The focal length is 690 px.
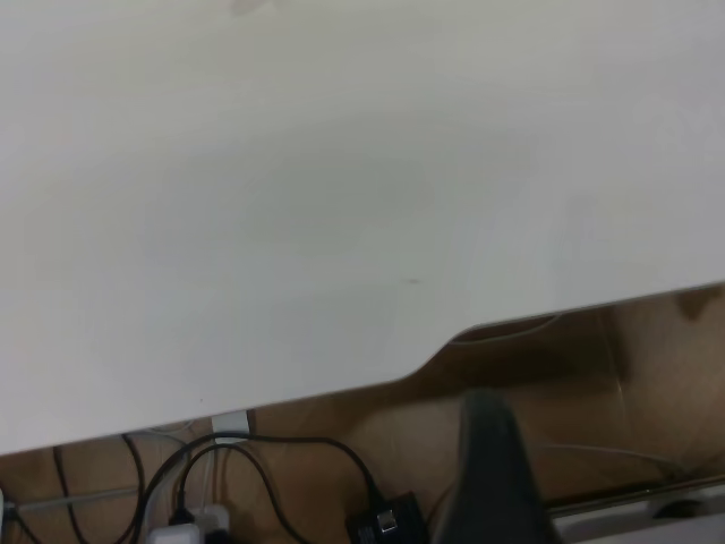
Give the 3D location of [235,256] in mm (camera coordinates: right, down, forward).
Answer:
(-89, -15, 456)

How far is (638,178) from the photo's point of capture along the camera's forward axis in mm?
460

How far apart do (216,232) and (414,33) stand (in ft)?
0.637

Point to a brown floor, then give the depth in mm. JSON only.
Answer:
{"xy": [589, 384], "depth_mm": 1279}

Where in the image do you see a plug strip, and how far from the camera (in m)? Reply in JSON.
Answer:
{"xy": [193, 524], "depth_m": 1.270}

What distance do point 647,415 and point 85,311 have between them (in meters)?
1.083

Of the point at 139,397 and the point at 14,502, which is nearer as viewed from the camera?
the point at 139,397

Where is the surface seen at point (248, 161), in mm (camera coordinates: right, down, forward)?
(-82, -80, 469)

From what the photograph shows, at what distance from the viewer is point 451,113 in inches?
18.62

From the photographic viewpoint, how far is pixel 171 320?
0.448 metres

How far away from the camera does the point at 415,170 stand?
1.527 feet

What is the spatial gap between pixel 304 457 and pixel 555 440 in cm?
46.7

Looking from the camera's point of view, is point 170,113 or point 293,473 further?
point 293,473

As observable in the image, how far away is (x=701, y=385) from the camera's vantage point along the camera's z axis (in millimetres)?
1268

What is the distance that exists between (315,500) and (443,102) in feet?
3.277

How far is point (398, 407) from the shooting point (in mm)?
1315

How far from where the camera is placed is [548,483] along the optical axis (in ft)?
4.104

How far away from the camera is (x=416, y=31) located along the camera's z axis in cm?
48.5
